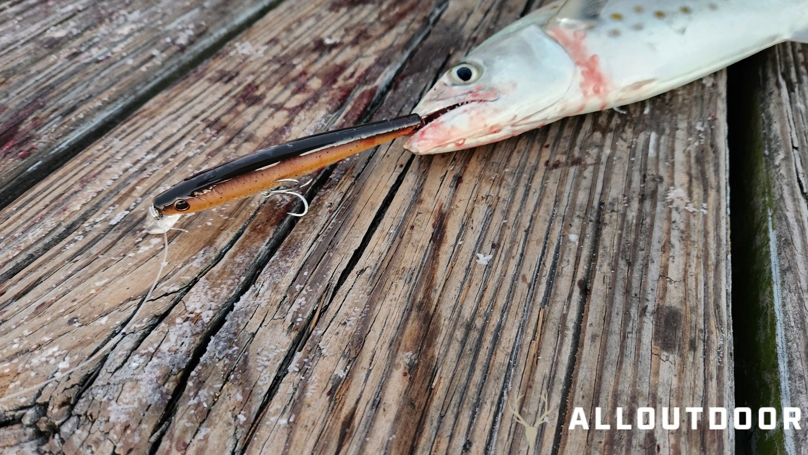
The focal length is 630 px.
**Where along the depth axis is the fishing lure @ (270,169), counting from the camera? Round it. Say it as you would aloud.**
Twenty-five centimetres

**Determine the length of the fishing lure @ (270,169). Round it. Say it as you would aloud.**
Twelve centimetres

